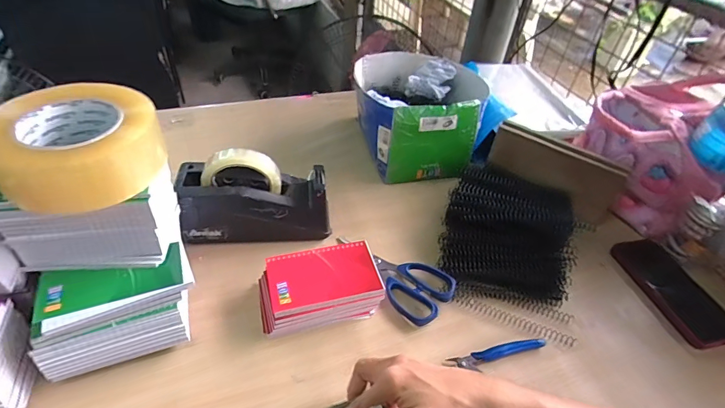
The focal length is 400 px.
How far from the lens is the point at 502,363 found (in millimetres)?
472

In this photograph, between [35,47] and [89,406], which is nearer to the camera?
[89,406]

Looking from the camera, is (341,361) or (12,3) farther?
(12,3)

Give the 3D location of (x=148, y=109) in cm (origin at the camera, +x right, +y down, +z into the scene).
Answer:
(-19.8, -8.8, 37.0)

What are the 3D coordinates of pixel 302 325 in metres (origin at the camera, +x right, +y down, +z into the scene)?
(-0.070, 0.141, 0.464)

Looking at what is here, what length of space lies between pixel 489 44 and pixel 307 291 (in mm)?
871

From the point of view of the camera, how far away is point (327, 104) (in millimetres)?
872

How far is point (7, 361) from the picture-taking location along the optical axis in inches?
14.82

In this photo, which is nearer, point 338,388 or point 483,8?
point 338,388

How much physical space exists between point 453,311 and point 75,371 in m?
0.420

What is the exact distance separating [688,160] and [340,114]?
59.8cm

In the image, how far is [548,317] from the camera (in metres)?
0.520

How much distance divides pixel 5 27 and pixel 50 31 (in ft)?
0.621

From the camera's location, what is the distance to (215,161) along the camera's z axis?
0.512 m

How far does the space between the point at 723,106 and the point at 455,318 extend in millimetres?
466

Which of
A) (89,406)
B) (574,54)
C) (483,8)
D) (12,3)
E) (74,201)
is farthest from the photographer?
(12,3)

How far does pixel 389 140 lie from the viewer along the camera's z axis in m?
0.642

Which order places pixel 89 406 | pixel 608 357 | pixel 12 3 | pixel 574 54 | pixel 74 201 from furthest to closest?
pixel 12 3
pixel 574 54
pixel 608 357
pixel 89 406
pixel 74 201

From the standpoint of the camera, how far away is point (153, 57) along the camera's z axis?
6.652ft

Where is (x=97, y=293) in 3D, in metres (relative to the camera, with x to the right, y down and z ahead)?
(-0.262, 0.089, 0.394)

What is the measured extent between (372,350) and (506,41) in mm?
881

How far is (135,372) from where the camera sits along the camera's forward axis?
43.5cm

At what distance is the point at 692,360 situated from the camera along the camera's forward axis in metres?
0.507
